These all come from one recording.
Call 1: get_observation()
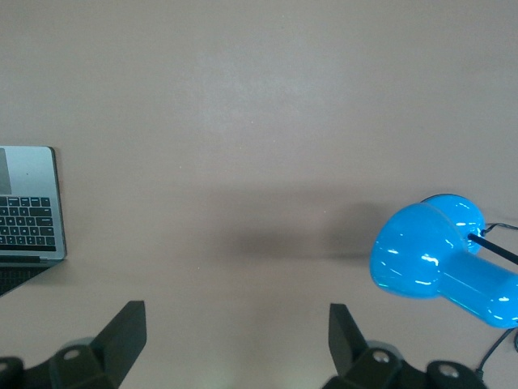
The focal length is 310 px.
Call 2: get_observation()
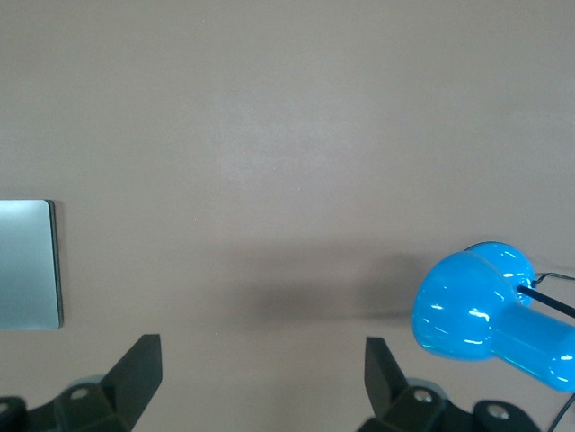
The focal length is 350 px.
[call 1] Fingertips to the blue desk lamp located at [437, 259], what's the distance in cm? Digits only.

23.7

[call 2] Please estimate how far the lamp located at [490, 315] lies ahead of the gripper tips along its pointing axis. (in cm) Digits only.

13.6

